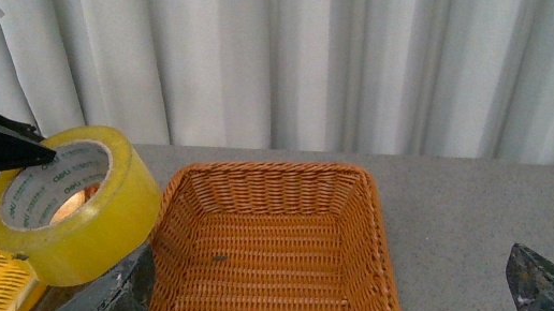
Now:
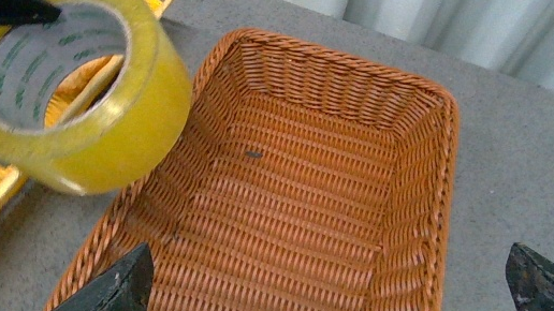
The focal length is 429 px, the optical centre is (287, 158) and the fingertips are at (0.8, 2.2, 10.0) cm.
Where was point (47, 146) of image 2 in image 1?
[58, 232]
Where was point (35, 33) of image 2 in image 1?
[37, 173]
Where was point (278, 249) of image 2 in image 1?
out of view
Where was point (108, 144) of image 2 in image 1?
[102, 221]
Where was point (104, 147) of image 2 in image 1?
[99, 224]
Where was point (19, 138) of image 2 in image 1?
[37, 232]
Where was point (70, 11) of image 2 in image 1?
[62, 152]
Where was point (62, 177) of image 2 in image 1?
[66, 262]
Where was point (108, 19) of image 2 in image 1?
[91, 151]
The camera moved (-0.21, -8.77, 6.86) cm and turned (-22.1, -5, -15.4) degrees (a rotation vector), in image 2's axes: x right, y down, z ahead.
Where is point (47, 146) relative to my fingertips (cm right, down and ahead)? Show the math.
Same point in image 1: (58, 232)
Lens distortion: small
With the camera's turn undone = (58, 232) rotated by (22.1, 5, 15.4) degrees = (108, 8)
Disparity in y = 8 - 146 = -138 px
Pixels from centre = 8 - 158 = -150 px
Depth = (focal length * move down - pixels from centre * move ahead) / disparity = (429 * (-8.77) - (-150) * 6.86) / (-138) = (-3762.33 - (-1029)) / (-138) = -2733.33 / (-138) = 19.8 cm
Right of the camera = (x - centre x) * depth / focal length = (47 - 287) * 19.8 / 429 = -11.1 cm
Down from the camera = (y - centre y) * depth / focal length = (146 - 158) * 19.8 / 429 = -0.6 cm
Offset = (right, down, depth) - fingertips = (-11.1, -0.6, 19.8) - (0.8, 2.2, 10.0) = (-11.9, -2.8, 9.8) cm
Would closing now pinch that exact spot? no
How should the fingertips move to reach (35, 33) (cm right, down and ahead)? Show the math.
Same point in image 1: (37, 173)
Lens distortion: small
With the camera's turn undone = (37, 173) rotated by (22.1, 5, 15.4) degrees = (92, -61)
Disparity in y = -61 - 33 = -94 px
Pixels from centre = -61 - 158 = -219 px
Depth = (focal length * move down - pixels from centre * move ahead) / disparity = (429 * (-8.77) - (-219) * 6.86) / (-94) = (-3762.33 - (-1502.34)) / (-94) = -2259.99 / (-94) = 24.0 cm
Right of the camera = (x - centre x) * depth / focal length = (35 - 287) * 24.0 / 429 = -14.1 cm
Down from the camera = (y - centre y) * depth / focal length = (33 - 158) * 24.0 / 429 = -7.0 cm
Offset = (right, down, depth) - fingertips = (-14.1, -7.0, 24.0) - (0.8, 2.2, 10.0) = (-14.9, -9.2, 14.0) cm
Would closing now pinch that exact spot? no
